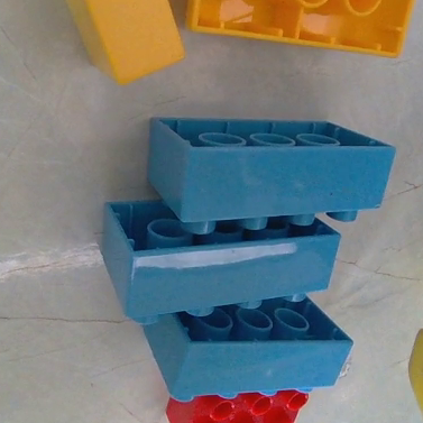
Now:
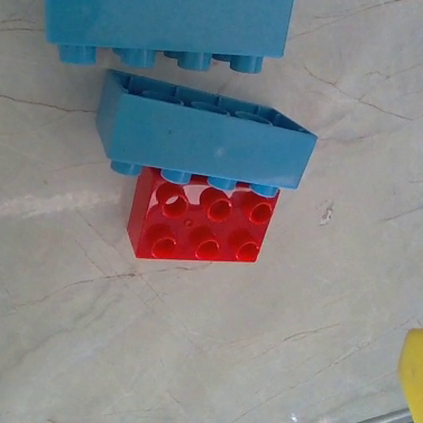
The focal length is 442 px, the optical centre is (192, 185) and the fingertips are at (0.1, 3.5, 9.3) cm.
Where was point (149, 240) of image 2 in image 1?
out of view
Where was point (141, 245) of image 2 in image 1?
out of view
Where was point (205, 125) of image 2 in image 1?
[259, 354]
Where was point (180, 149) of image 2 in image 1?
[234, 378]
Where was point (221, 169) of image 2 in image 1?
[268, 385]
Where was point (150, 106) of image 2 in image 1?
[213, 350]
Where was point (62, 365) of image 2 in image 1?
out of view
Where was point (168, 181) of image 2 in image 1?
[221, 398]
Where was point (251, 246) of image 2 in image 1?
out of view
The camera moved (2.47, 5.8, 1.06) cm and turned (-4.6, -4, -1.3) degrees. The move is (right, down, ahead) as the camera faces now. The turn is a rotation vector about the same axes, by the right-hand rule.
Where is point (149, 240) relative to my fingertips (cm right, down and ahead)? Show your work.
In image 1: out of view, so can't triangulate
Estimated depth ≈ 15.0 cm
Right of the camera = (x - centre x) × depth / focal length = (149 - 192) × 15.0 / 442 = -1.5 cm
Down from the camera = (y - centre y) × depth / focal length = (240 - 185) × 15.0 / 442 = 1.9 cm
From the fingertips = (right, down, depth) - fingertips = (-1.5, 1.9, 15.0) - (0.1, 3.5, 9.3) = (-1.6, -1.6, 5.7) cm
Would closing now pinch that exact spot? no
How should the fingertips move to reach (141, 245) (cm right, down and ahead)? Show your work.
In image 1: out of view, so can't triangulate
Estimated depth ≈ 15.1 cm
Right of the camera = (x - centre x) × depth / focal length = (141 - 192) × 15.1 / 442 = -1.7 cm
Down from the camera = (y - centre y) × depth / focal length = (245 - 185) × 15.1 / 442 = 2.0 cm
From the fingertips = (right, down, depth) - fingertips = (-1.7, 2.0, 15.1) - (0.1, 3.5, 9.3) = (-1.8, -1.5, 5.8) cm
Would closing now pinch that exact spot? no
